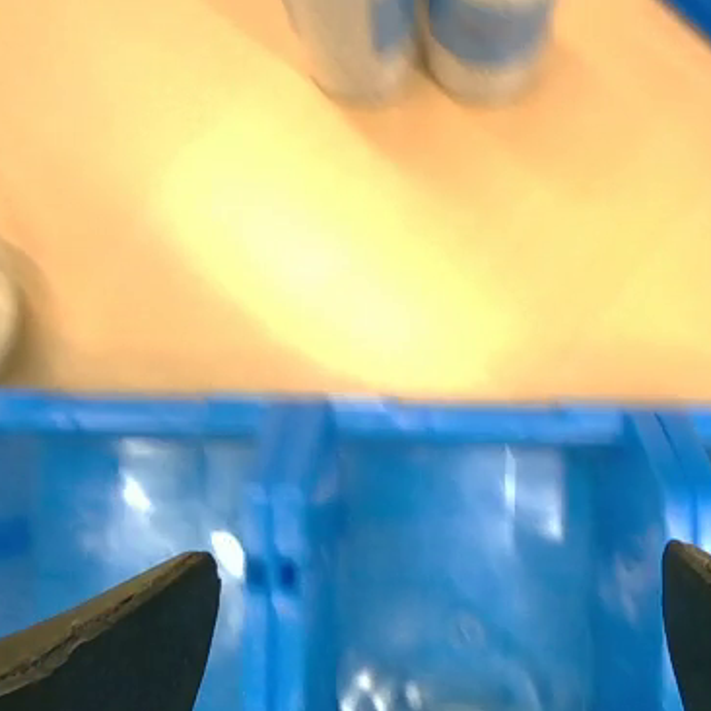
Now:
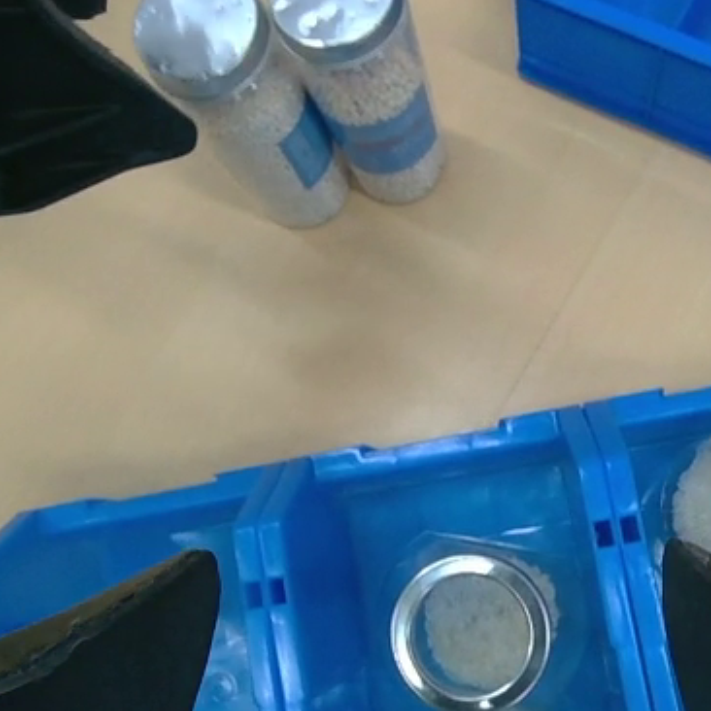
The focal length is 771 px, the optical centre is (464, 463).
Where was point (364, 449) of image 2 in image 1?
[389, 402]
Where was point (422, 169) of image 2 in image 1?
[512, 70]
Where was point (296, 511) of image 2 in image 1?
[314, 474]
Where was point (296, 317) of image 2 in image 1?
[321, 212]
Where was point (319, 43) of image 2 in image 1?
out of view
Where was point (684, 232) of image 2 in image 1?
out of view
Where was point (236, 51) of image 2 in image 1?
out of view
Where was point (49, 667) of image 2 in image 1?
on the gripper
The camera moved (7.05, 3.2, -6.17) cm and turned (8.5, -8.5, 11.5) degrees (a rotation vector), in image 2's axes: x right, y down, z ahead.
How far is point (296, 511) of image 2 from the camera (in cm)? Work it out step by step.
Same point in image 1: (314, 474)
Lens distortion: small
Corrected for the turn = (314, 474) rotated by (-8.5, 8.5, -11.5) degrees = (445, 606)
Disparity in x = 445 - 296 = 149 px
Pixels from centre = 445 - 464 = -19 px
Depth = (focal length * move right - pixels from centre * move ahead) / disparity = (771 * 7.05 - (-19) * (-6.17)) / 149 = (5435.55 - 117.23) / 149 = 5318.32 / 149 = 35.7 cm
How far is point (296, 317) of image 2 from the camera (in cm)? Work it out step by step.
Same point in image 1: (321, 212)
Lens distortion: small
Corrected for the turn = (321, 212) rotated by (-8.5, 8.5, -11.5) degrees = (406, 357)
Disparity in x = 406 - 296 = 110 px
Pixels from centre = 406 - 464 = -58 px
Depth = (focal length * move right - pixels from centre * move ahead) / disparity = (771 * 7.05 - (-58) * (-6.17)) / 110 = (5435.55 - 357.86) / 110 = 5077.69 / 110 = 46.2 cm
